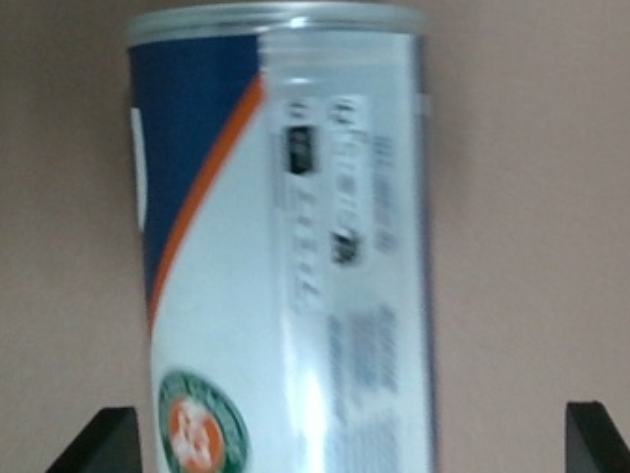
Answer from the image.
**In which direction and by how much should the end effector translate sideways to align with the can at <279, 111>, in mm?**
left by 13

